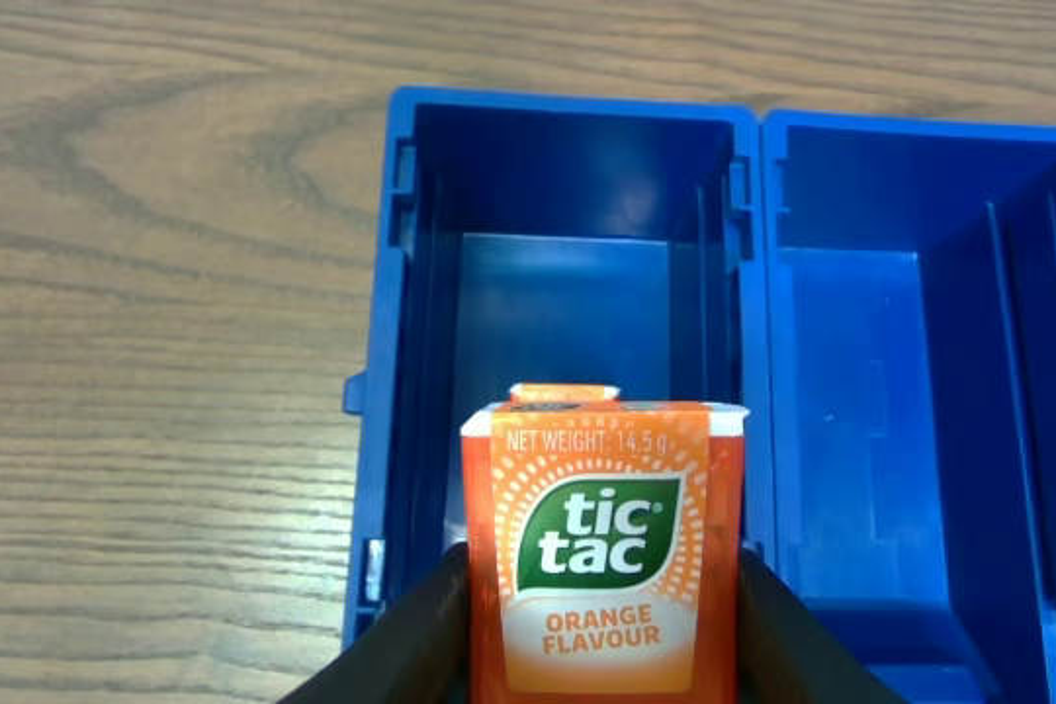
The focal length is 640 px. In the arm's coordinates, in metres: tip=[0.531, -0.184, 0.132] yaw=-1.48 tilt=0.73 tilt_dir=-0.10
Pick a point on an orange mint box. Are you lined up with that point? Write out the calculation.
Orange mint box: at (605, 558)
Spot straight below the gripper: (592, 588)
Error right in the picture ≈ 0.000 m
Error up in the picture ≈ 0.006 m
Picture right, in the arm's axes = (cos(yaw), sin(yaw)) = (cos(-1.48), sin(-1.48)) = (0.091, -0.996)
Picture up, in the arm's axes = (-sin(yaw), cos(yaw)) = (0.996, 0.091)
Move = error right · picture right + error up · picture up = 0.000 · (0.091, -0.996) + 0.006 · (0.996, 0.091) = (0.006, 0.001) m
Target = tip + move = (0.531, -0.184) + (0.006, 0.001) = (0.537, -0.183) m
Length of the move = √(0.006² + 0.001²) = 0.006 m
Lined up (within 0.02 m)? 0.006 < 0.02, so yes
